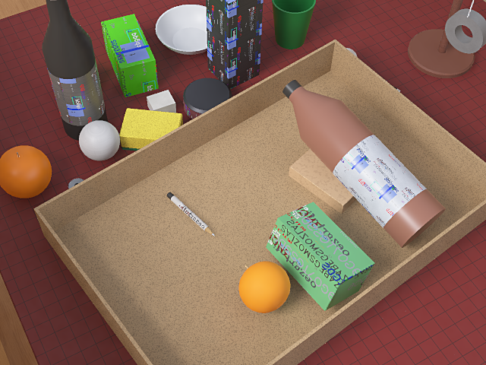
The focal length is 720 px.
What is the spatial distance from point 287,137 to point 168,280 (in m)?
0.336

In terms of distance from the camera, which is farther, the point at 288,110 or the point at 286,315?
the point at 288,110

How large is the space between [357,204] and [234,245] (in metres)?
0.213

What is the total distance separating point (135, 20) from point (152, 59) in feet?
0.353

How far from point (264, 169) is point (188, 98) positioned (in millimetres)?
186

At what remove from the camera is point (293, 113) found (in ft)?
4.198

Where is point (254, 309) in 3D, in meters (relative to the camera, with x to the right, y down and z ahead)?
(0.015, 0.178, 1.017)

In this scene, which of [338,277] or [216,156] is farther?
[216,156]

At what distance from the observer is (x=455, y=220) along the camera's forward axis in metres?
1.152

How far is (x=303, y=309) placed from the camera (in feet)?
3.464

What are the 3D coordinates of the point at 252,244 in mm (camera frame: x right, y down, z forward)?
(15, 96, 1119)

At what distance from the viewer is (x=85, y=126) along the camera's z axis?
3.876ft

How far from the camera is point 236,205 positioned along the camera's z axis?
3.811 ft

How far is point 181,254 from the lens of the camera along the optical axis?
3.631 ft

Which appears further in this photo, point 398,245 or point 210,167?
point 210,167

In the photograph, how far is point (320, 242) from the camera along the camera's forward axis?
1.033 m

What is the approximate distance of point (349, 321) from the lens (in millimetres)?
1035

